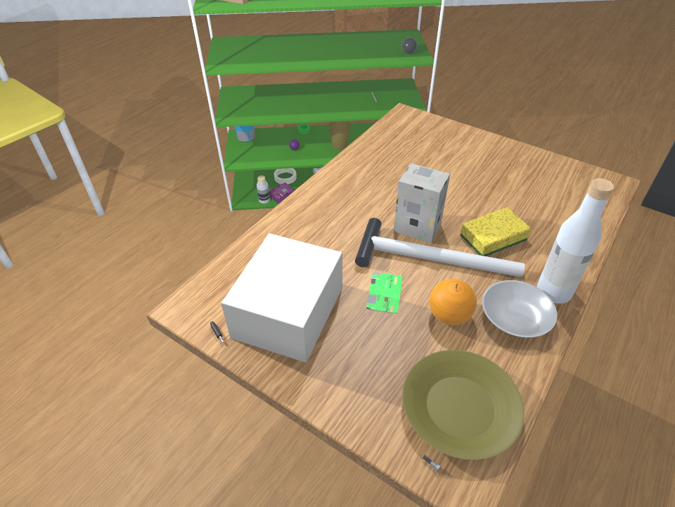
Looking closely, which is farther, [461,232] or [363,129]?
[363,129]

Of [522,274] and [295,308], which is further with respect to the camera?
[522,274]

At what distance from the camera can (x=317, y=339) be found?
2.690ft

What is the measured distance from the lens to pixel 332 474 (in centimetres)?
134.0

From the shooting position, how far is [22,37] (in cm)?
333.4

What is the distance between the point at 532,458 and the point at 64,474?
124.5cm

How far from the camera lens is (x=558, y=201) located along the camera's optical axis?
1.063 meters

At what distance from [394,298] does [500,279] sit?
199 mm

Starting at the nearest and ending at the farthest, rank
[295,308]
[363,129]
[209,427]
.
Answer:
[295,308]
[209,427]
[363,129]

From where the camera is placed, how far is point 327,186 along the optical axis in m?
1.103

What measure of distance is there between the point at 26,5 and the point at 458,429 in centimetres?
405.3

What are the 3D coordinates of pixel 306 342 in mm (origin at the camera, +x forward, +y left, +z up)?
(764, 46, -133)

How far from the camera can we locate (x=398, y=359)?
79.4cm

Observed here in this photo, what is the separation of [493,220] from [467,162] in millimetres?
239

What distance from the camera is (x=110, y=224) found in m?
2.040

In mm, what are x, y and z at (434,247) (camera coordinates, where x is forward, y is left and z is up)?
(935, -179, 11)

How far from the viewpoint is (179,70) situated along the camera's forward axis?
2994mm
